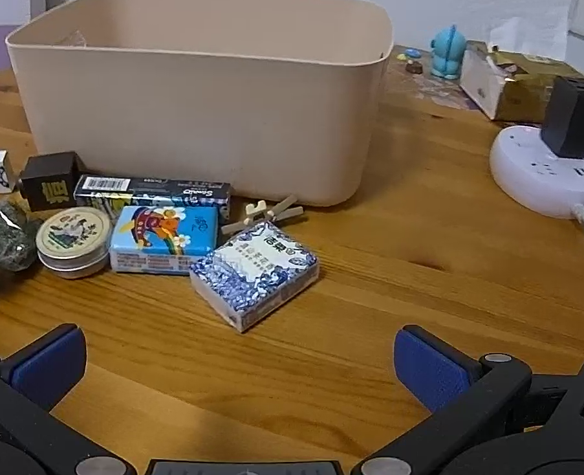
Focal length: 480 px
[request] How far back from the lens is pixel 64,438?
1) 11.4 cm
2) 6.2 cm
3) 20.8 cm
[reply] 2
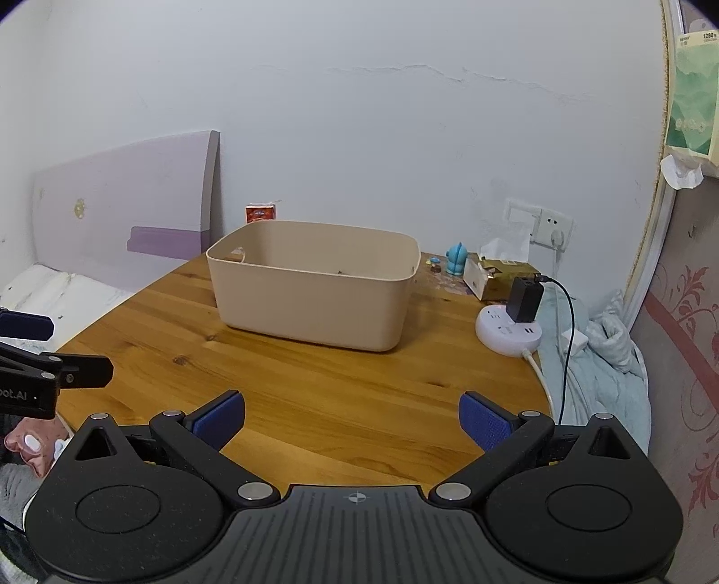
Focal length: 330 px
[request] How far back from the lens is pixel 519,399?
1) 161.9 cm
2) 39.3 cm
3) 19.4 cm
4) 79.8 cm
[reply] 2
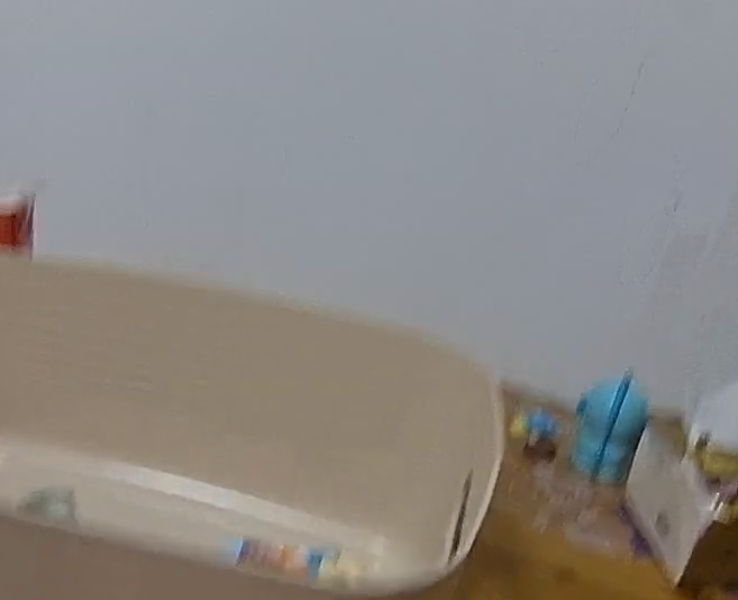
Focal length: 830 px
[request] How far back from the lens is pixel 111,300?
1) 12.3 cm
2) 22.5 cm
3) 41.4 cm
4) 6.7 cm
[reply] 3
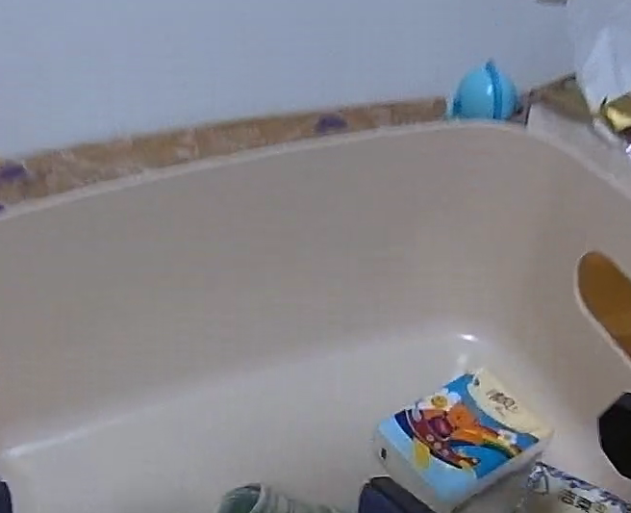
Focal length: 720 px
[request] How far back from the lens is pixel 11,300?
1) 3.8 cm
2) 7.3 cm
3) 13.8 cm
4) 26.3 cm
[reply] 4
